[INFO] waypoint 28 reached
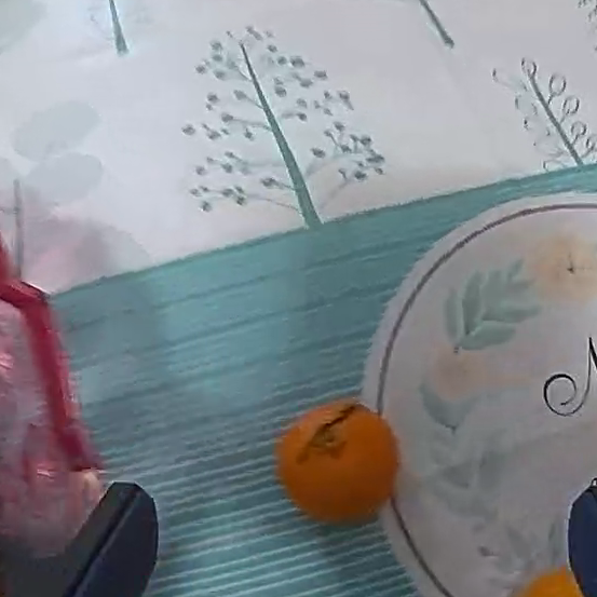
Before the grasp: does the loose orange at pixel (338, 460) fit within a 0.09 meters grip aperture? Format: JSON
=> {"estimate": true}
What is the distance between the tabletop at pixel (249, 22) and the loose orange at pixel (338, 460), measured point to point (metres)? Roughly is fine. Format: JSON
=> {"estimate_m": 0.24}
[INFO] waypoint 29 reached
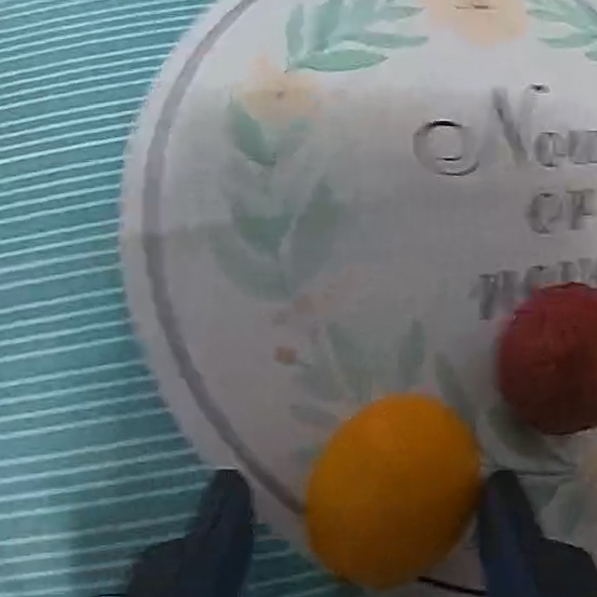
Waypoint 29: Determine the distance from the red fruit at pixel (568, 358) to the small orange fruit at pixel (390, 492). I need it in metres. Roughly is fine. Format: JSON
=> {"estimate_m": 0.05}
